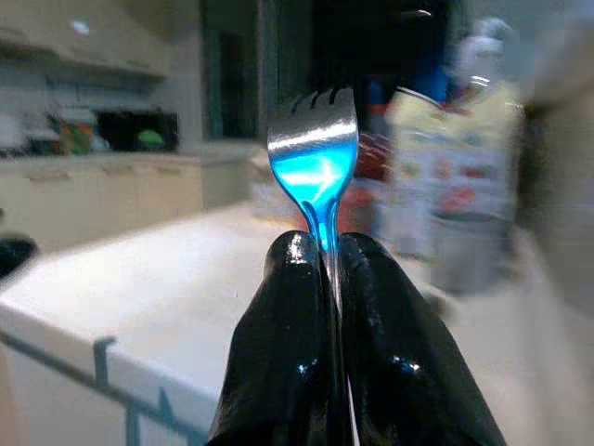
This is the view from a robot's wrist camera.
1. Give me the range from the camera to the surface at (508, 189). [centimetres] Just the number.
45.4
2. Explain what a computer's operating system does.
An operating system manages the computer's hardware and lets other programs run on it.
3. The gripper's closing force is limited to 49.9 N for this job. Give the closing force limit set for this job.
49.9 N
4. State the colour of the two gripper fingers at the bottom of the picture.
The gripper fingers are black.
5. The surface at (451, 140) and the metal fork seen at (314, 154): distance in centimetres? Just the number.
40.7
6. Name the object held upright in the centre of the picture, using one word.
Fork
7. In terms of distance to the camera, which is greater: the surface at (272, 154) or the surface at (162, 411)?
surface at (162, 411)
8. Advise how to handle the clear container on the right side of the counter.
Grip it gently and keep it upright.
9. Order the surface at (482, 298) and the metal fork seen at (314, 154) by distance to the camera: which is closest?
metal fork seen at (314, 154)
